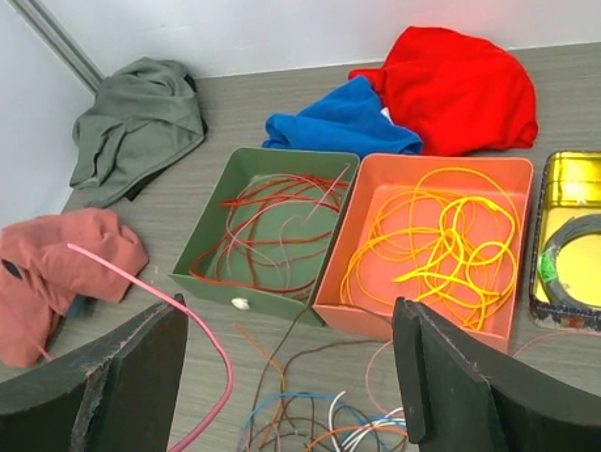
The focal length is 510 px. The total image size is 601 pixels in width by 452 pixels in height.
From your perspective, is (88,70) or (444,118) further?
(88,70)

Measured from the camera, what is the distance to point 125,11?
812 mm

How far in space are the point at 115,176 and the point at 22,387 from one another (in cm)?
78.1

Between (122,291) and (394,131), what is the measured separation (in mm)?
405

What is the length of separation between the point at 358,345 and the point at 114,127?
1.745ft

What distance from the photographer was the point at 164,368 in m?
0.122

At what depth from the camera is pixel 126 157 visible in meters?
0.808

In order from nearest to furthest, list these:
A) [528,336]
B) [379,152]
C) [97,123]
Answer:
[528,336] → [379,152] → [97,123]

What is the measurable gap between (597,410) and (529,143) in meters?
0.574

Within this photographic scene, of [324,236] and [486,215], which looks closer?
[486,215]

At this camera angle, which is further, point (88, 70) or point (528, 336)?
point (88, 70)

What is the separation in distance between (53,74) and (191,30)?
0.892 ft

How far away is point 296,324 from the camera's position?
575mm

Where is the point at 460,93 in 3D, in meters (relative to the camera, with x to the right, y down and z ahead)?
(0.187, -0.155, 0.607)

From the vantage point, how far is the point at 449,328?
11.9cm

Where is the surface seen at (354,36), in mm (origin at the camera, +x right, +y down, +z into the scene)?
(76, -268, 737)

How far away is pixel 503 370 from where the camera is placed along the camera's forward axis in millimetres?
91

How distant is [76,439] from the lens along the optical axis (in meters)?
0.076

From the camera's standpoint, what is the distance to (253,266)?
637 millimetres

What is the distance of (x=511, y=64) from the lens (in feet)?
2.011

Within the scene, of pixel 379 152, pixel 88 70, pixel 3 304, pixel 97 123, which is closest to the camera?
pixel 379 152

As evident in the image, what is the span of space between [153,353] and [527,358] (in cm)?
44.2

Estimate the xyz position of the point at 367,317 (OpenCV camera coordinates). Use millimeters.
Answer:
(64, 88, 486)
